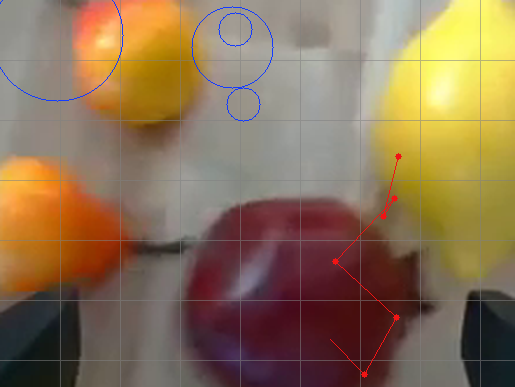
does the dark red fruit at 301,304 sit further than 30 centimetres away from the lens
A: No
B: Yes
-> A
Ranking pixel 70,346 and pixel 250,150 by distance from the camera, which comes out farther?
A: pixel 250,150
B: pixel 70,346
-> A
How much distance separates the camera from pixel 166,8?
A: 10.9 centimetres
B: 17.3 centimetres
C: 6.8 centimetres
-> B
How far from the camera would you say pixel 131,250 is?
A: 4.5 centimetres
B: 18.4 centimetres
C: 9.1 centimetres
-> B
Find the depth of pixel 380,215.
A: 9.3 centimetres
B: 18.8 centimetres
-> B
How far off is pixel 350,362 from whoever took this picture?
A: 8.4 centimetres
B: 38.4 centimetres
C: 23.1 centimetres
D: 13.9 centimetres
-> D
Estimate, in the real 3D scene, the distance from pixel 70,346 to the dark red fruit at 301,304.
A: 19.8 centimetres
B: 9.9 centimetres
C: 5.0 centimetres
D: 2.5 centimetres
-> C
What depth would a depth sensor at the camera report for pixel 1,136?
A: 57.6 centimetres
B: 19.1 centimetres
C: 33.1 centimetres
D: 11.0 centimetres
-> B
